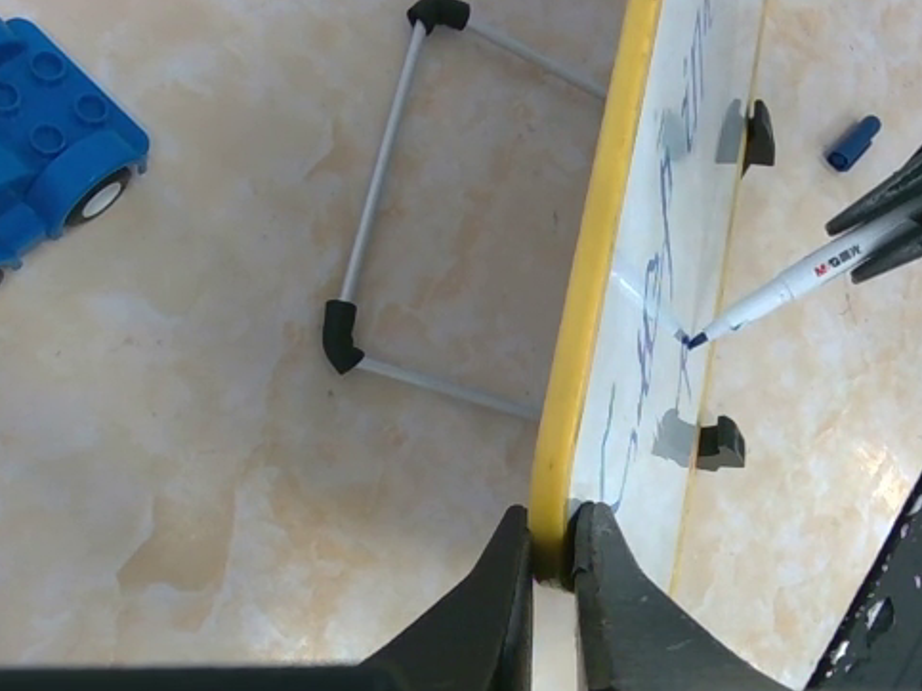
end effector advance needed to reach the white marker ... 119 mm
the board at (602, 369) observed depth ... 140 mm
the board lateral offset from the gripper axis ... 7 mm right
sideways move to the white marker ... 86 mm right
